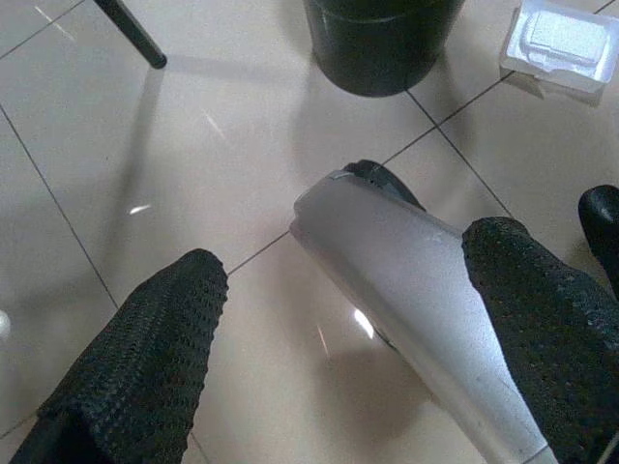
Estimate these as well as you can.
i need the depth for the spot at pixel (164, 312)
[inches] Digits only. 2.7
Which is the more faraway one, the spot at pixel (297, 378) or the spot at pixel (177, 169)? spot at pixel (177, 169)
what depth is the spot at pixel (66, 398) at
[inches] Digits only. 2.2
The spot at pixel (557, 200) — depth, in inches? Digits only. 22.7
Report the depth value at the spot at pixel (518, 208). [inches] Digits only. 22.8
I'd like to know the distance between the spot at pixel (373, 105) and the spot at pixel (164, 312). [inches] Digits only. 23.8
